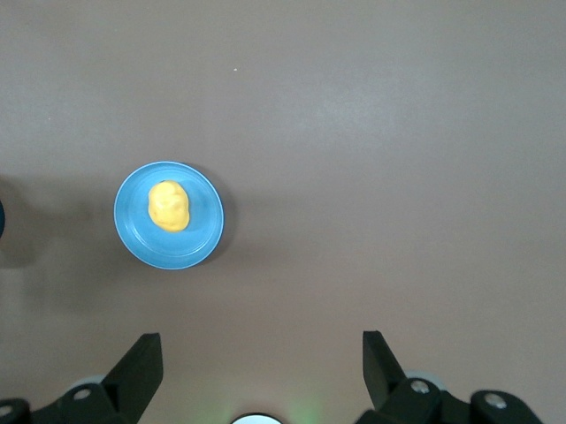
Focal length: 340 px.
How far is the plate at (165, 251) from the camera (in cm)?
61.1
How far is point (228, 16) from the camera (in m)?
0.566
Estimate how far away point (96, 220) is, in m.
0.632
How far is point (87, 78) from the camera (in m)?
0.587
